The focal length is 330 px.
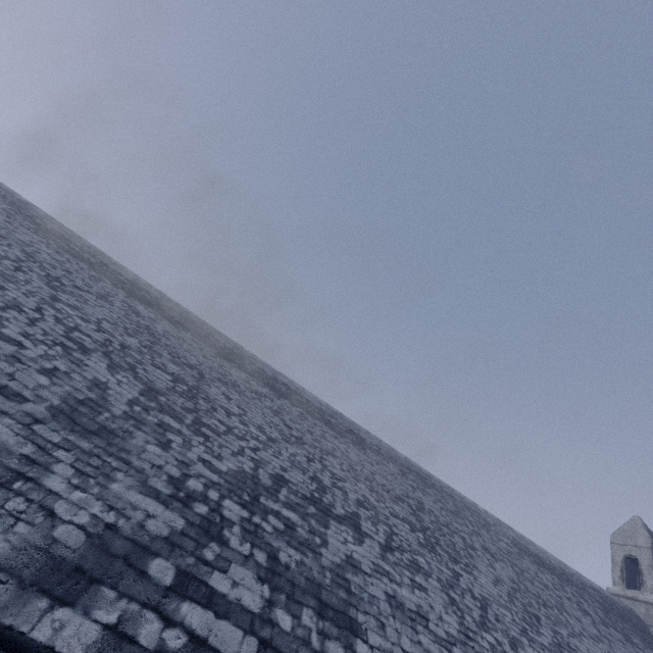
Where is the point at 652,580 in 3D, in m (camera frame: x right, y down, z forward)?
(13.78, 10.71, 13.80)

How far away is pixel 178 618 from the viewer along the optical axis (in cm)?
378

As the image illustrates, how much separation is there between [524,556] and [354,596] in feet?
31.7

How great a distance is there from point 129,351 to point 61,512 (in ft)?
14.4

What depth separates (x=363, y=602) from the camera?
5559 millimetres

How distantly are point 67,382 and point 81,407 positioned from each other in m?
0.65

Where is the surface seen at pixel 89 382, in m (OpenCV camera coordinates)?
(-4.44, 1.04, 6.11)

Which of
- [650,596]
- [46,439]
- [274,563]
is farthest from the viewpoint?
[650,596]

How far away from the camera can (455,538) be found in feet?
31.6

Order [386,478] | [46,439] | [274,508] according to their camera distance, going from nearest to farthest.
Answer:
[46,439] → [274,508] → [386,478]

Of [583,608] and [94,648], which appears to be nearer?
[94,648]

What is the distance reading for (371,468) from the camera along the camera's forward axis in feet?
33.8

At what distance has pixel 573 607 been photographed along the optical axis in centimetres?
1039

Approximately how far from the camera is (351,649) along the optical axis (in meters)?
4.74

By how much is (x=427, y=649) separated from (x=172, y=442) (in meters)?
5.68

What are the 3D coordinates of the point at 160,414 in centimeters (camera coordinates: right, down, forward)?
(-333, 177, 655)

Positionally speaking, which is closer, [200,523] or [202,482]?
[200,523]

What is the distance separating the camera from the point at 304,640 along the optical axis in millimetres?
4441

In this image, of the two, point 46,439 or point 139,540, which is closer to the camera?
point 139,540

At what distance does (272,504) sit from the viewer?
626 cm

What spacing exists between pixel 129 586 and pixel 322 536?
356 centimetres

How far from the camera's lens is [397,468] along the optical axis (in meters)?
11.6

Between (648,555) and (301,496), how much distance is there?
17.7 metres
